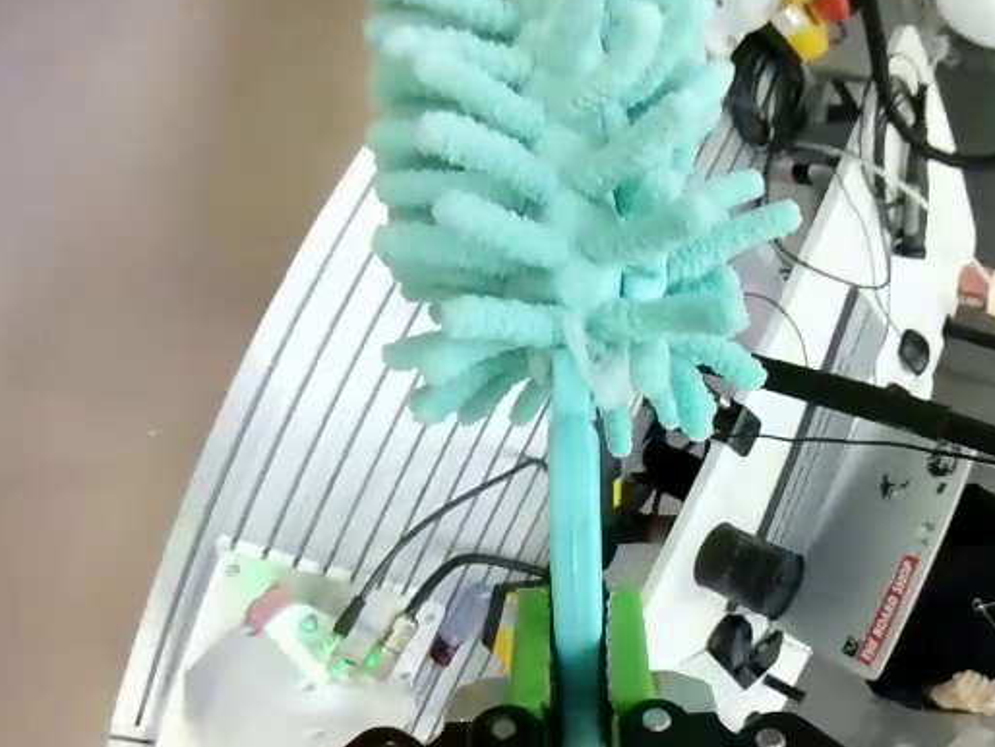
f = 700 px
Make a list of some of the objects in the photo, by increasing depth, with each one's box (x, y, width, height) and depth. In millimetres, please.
coiled black cable: [726, 25, 81, 132], 732 mm
black cylindrical speaker: [693, 523, 112, 96], 754 mm
silver laptop: [774, 422, 198, 257], 885 mm

